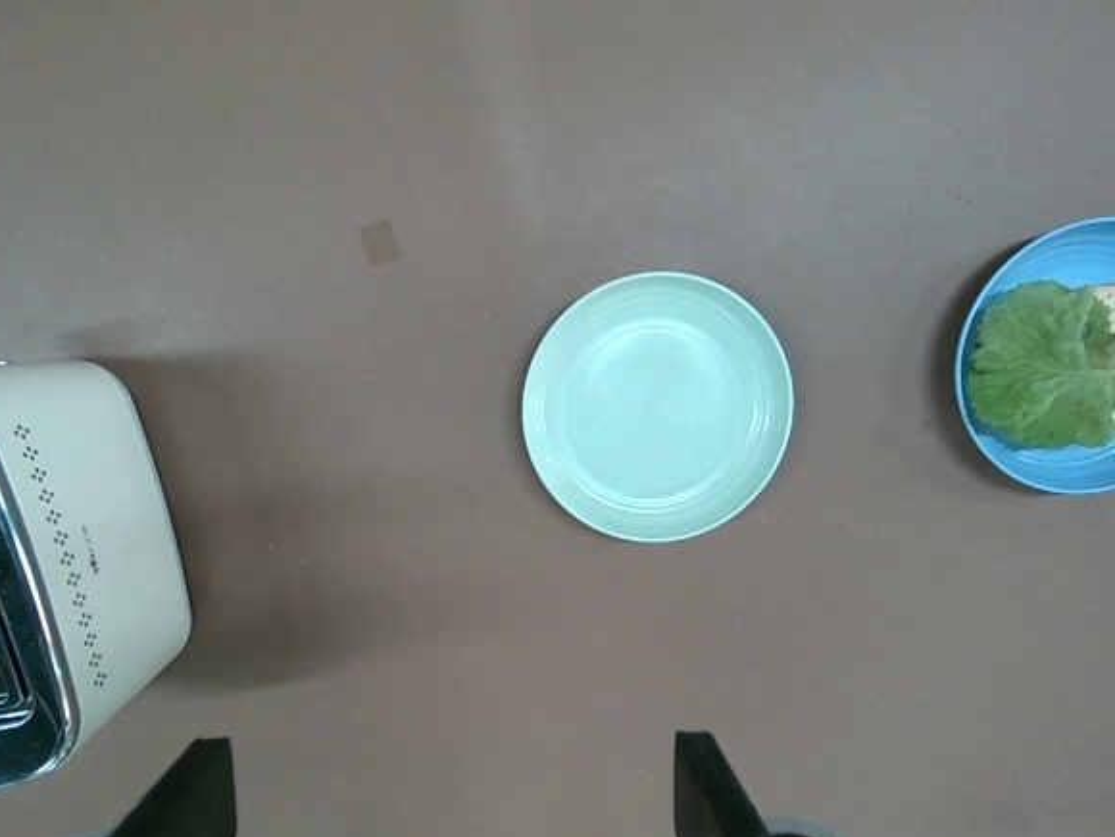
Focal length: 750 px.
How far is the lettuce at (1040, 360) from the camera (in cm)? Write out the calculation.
Physical size ~ 11.9 cm
Edge pixels: (1040, 281), (1040, 447)
Size in the image = 447 - 281 = 166 px
Depth = focal length * physical size / size in the image = 750 * 11.9 / 166 = 53.8 cm
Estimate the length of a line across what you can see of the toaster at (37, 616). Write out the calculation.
Physical size ~ 25.5 cm
Edge pixels: (37, 364), (37, 774)
Size in the image = 774 - 364 = 410 px
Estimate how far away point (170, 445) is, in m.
0.579
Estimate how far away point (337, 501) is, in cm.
58.6
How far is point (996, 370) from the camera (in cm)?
52.9
